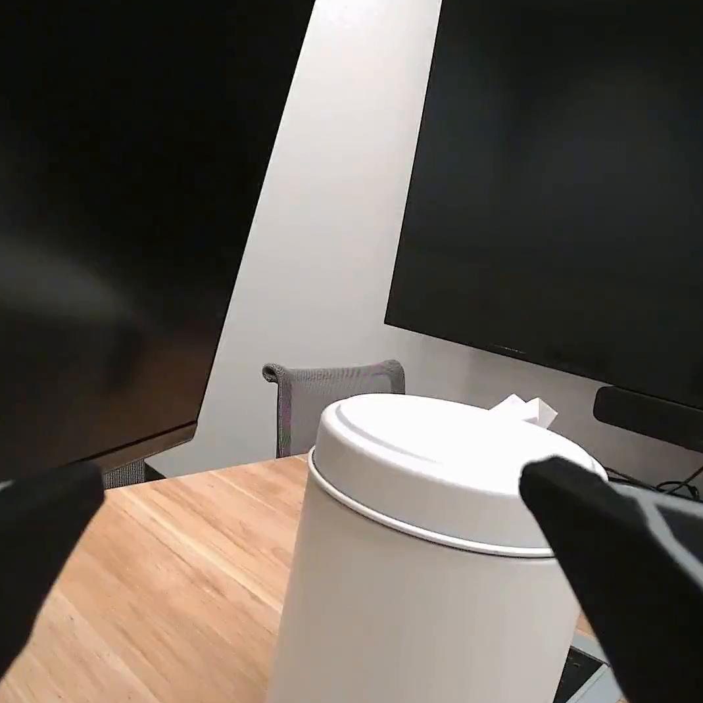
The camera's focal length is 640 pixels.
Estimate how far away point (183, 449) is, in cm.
240.3
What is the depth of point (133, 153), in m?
0.291
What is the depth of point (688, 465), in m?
1.229
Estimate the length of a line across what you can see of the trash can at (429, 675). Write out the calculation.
True size ≈ 15.1 cm
Opposite edges: (277, 642), (550, 702)
Size in the image = √((550 - 277)² + (702 - 642)²) = 280 px
